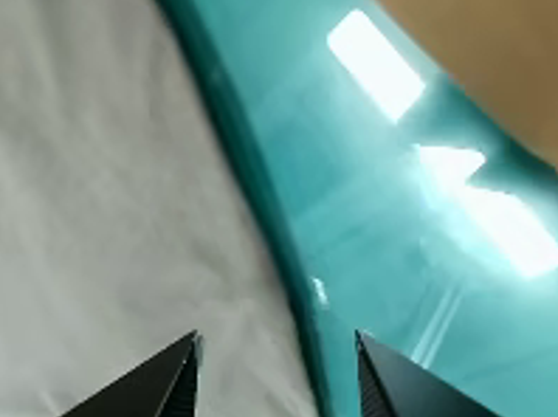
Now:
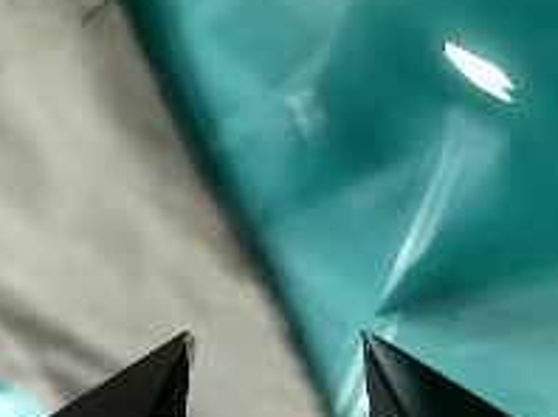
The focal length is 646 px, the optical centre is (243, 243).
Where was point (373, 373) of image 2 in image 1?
on the gripper
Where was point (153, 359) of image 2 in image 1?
on the gripper
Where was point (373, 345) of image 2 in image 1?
on the gripper
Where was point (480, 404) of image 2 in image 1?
on the gripper
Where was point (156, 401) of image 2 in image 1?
on the gripper
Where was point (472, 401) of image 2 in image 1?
on the gripper
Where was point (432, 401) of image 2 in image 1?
on the gripper
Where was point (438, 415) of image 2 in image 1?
on the gripper
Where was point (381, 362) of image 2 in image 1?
on the gripper
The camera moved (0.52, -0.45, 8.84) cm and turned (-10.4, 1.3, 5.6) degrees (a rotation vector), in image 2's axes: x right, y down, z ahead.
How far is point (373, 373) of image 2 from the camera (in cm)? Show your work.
In image 1: it moves with the camera, so can't triangulate
Depth: about 17.9 cm
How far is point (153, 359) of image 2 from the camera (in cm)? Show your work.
In image 1: it moves with the camera, so can't triangulate
Depth: about 17.4 cm
